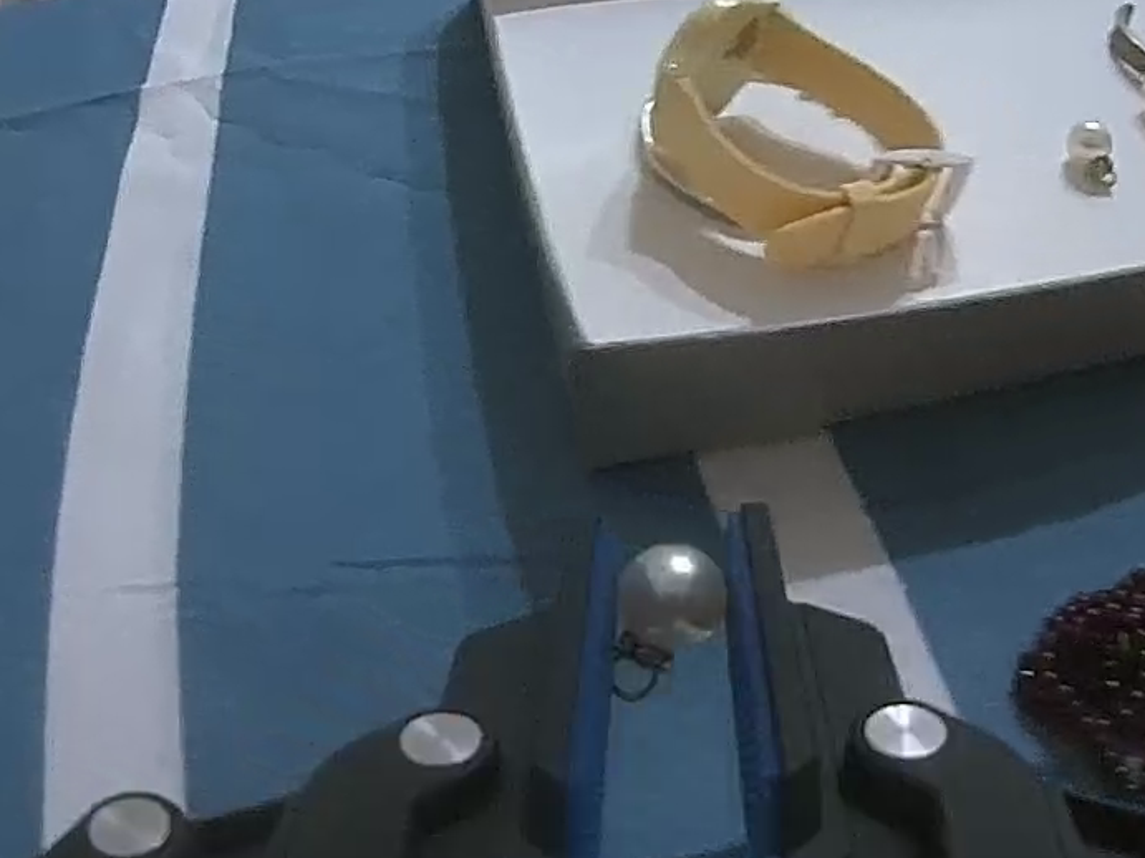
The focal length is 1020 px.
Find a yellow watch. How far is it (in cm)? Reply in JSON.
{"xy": [724, 47], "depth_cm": 24.8}
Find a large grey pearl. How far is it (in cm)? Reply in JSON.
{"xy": [670, 592], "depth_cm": 11.1}
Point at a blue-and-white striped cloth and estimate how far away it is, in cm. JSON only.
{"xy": [33, 413], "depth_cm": 19.5}
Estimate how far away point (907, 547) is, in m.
0.18
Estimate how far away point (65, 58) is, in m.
0.30
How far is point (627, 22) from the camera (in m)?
0.31
